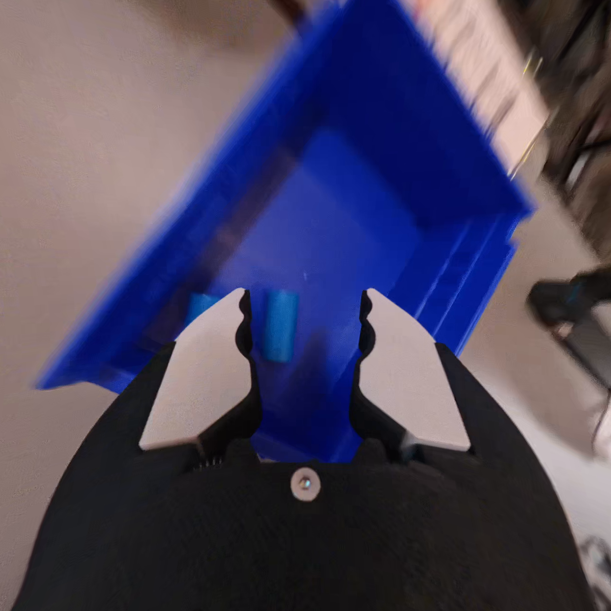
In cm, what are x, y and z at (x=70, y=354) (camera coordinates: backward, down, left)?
(-11.3, 2.2, 10.4)

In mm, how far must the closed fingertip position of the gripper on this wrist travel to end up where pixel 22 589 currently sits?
125

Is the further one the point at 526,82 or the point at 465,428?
the point at 526,82

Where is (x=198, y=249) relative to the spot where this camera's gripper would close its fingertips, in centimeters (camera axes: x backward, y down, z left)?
(-5.4, -3.6, 8.4)

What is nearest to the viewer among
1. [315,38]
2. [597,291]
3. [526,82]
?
[315,38]

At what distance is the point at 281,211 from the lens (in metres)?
0.240

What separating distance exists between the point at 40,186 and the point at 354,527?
26.4 centimetres

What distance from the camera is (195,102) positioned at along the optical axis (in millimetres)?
207

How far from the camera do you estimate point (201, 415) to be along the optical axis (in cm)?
6.7

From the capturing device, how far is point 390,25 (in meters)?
0.161

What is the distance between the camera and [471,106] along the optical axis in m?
0.179

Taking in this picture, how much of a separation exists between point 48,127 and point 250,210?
0.143m

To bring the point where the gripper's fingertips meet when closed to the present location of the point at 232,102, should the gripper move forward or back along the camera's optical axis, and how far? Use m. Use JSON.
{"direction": "forward", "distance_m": 0.072}

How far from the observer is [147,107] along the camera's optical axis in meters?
0.196

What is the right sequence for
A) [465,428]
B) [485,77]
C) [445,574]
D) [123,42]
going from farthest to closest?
1. [485,77]
2. [123,42]
3. [465,428]
4. [445,574]

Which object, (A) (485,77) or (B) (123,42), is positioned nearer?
(B) (123,42)

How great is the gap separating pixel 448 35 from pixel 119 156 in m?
0.367

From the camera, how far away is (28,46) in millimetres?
169

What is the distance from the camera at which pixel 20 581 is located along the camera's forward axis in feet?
0.633

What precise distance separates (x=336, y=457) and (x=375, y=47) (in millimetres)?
315

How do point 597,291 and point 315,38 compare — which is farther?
point 597,291

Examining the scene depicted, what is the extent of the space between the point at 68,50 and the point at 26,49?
0.075ft

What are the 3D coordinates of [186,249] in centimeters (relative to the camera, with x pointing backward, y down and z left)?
(-16.8, -3.7, 7.8)

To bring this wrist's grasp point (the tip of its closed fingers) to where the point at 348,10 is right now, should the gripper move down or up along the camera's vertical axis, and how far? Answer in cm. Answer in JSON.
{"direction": "up", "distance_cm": 18.2}

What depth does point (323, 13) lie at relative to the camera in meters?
0.136

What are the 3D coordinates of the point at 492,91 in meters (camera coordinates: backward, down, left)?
(-0.319, -0.266, -0.232)

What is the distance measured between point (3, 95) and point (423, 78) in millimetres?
279
